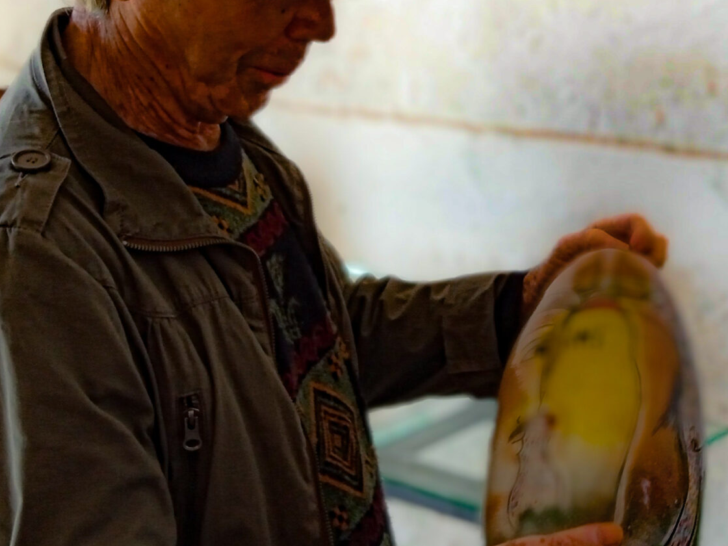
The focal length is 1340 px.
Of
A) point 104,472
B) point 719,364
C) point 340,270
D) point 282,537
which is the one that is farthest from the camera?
point 719,364

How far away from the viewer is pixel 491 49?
95.5 inches

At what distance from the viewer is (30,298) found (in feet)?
3.48

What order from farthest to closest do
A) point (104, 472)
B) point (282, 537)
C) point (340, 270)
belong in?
point (340, 270)
point (282, 537)
point (104, 472)

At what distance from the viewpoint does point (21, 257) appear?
107 centimetres

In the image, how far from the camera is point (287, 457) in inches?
48.3

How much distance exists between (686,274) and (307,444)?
1.15 m

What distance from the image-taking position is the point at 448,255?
2605 millimetres

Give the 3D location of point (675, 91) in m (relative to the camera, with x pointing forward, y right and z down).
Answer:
(2.18, 0.52, -0.30)

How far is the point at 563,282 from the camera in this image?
4.46ft

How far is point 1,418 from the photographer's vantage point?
1.06 m

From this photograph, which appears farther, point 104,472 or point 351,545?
point 351,545

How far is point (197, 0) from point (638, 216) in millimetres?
551

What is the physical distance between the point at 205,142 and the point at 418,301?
34 cm

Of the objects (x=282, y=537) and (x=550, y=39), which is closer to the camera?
(x=282, y=537)

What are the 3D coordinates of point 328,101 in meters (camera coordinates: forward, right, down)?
(2.74, -0.07, -0.35)

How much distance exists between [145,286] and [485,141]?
1.42 metres

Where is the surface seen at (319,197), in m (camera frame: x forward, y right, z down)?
(2.82, -0.09, -0.16)

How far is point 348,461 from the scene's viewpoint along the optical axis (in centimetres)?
134

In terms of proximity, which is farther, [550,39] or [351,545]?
[550,39]

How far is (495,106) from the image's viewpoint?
2.45m

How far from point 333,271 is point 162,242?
1.09ft

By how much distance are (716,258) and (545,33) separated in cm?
50
